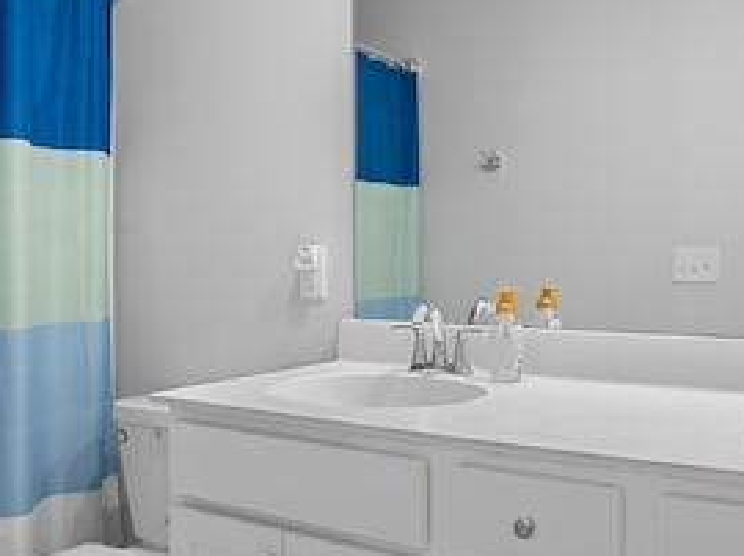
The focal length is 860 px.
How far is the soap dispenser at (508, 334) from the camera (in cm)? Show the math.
Edges: (507, 287), (505, 382)
True size ~ 19.4 cm
Size in pixels = sqrt((507 - 505)**2 + (382 - 287)**2) = 95 px
Distance from the camera = focal length * true size / size in pixels = 860 * 19.4 / 95 = 175.6 cm
